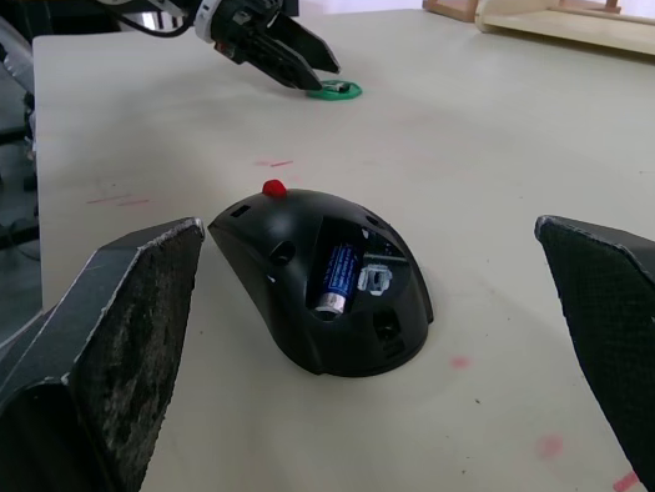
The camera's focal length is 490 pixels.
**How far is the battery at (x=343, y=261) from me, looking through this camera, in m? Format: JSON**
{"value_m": 0.178}

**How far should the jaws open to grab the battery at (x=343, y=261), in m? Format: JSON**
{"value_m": 0.011}

